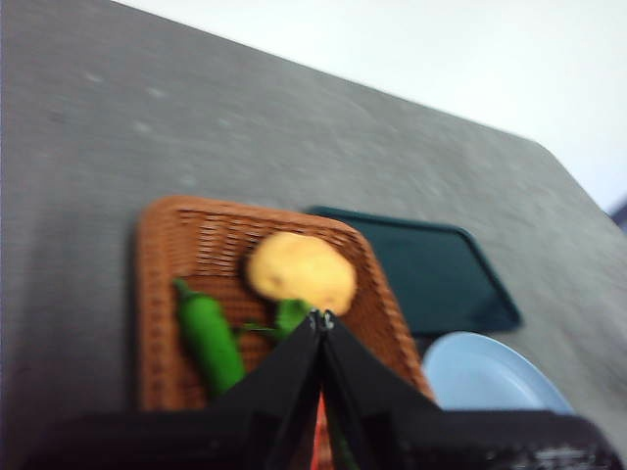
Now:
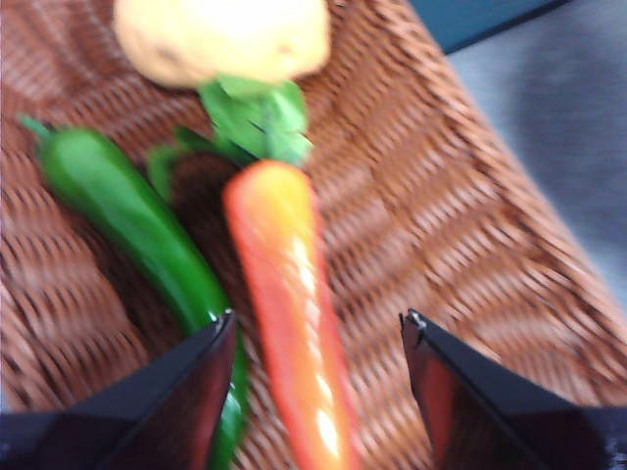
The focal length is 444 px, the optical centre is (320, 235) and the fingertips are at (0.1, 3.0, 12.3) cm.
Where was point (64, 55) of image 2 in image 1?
[200, 257]
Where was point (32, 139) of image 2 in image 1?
[180, 293]
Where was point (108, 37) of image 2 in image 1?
[231, 258]
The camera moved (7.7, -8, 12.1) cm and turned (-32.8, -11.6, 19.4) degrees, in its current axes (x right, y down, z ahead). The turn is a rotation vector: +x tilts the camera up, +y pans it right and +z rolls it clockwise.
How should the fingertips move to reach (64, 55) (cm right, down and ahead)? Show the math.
Match in image 1: (200, 257)
Lens distortion: small
With the camera's turn undone = (200, 257) rotated by (32.8, 11.6, -19.4) degrees = (253, 18)
Parallax in x = 253 − 64 = 189 px
Pixels from centre = 253 − 320 = -67 px
Depth = (focal length × move right − pixels from centre × move ahead) / parallax = (444 × 7.7 − (-67) × 12.1) / 189 = (3418.8 − (-810.7)) / 189 = 4229.5 / 189 = 22.4 cm
Right of the camera = (x − centre x) × depth / focal length = (64 − 320) × 22.4 / 444 = -12.9 cm
Down from the camera = (y − centre y) × depth / focal length = (55 − 235) × 22.4 / 444 = -9.1 cm
Offset = (right, down, depth) − fingertips = (-12.9, -9.1, 22.4) − (0.1, 3.0, 12.3) = (-13.0, -12.1, 10.1) cm
Between the fingers? no
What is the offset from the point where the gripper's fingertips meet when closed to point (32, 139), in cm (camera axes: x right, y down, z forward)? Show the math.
Match in image 1: (180, 293)
Lens distortion: small
With the camera's turn undone = (180, 293) rotated by (32.8, 11.6, -19.4) degrees = (252, 64)
Parallax in x = 252 − 32 = 220 px
Pixels from centre = 252 − 320 = -68 px
Depth = (focal length × move right − pixels from centre × move ahead) / parallax = (444 × 7.7 − (-68) × 12.1) / 220 = (3418.8 − (-822.8)) / 220 = 4241.6 / 220 = 19.3 cm
Right of the camera = (x − centre x) × depth / focal length = (32 − 320) × 19.3 / 444 = -12.5 cm
Down from the camera = (y − centre y) × depth / focal length = (139 − 235) × 19.3 / 444 = -4.2 cm
Offset = (right, down, depth) − fingertips = (-12.5, -4.2, 19.3) − (0.1, 3.0, 12.3) = (-12.6, -7.2, 7.0) cm
Between the fingers? no
